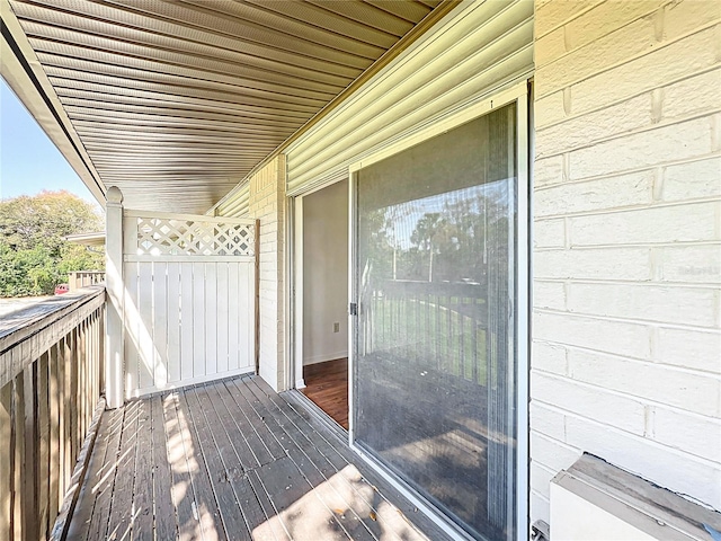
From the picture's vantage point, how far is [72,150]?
3.15 metres

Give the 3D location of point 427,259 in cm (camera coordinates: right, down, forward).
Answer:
(35, -6, 166)

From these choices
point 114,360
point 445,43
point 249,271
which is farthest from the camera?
point 249,271

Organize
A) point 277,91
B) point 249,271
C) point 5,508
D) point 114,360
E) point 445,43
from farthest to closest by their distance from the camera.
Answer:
point 249,271
point 114,360
point 277,91
point 445,43
point 5,508

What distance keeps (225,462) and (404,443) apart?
1258 mm

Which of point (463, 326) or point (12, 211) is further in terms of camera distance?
point (12, 211)

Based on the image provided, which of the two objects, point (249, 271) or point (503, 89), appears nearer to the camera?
point (503, 89)

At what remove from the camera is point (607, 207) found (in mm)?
881

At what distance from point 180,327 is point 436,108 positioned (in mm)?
3350

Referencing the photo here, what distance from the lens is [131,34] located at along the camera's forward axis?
1.56 meters

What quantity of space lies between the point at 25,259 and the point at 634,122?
3.67 m

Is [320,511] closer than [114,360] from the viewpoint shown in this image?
Yes

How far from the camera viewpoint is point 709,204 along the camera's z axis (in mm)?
717

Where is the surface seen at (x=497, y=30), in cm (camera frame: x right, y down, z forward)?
(57, -99, 129)

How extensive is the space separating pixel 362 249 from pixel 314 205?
2.21 metres

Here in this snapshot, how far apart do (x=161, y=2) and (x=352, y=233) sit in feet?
4.97

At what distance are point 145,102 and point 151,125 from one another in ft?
1.49

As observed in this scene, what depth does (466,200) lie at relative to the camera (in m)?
1.44

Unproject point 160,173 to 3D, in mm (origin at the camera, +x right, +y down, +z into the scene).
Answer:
(-2635, -1284, 4129)

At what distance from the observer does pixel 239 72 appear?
1.91m

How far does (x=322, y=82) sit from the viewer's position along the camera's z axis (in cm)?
208

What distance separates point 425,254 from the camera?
1.67 m

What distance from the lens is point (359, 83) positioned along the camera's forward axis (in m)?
2.12
